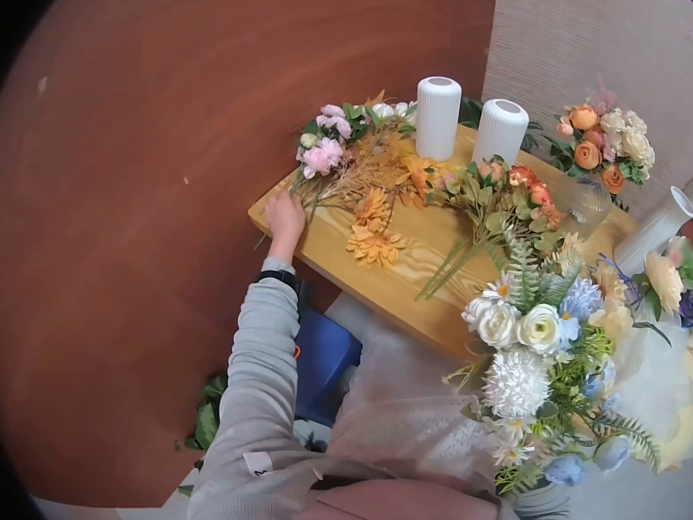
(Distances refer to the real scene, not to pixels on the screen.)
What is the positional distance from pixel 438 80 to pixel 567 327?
559 mm

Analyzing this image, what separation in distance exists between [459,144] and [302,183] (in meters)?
0.438

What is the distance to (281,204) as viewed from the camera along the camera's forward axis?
53.1 centimetres

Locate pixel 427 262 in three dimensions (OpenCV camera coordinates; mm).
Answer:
(146, 5, 491)

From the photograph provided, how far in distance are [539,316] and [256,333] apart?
1.154ft

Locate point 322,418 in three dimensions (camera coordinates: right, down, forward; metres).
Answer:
(-0.087, 0.453, 0.718)

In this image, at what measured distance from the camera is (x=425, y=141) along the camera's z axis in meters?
0.601

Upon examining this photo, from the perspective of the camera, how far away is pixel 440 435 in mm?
441

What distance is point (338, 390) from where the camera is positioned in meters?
0.754

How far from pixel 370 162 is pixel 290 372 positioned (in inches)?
18.01

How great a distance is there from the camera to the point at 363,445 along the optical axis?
1.480 feet

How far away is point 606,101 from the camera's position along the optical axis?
0.830ft

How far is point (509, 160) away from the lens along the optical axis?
44.6cm

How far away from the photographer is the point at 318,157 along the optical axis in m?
0.547

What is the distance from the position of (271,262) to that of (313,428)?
2.803 ft

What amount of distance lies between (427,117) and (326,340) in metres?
0.609

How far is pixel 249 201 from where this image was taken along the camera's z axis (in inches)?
25.32

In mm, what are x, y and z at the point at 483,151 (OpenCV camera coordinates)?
(257, -213, 466)
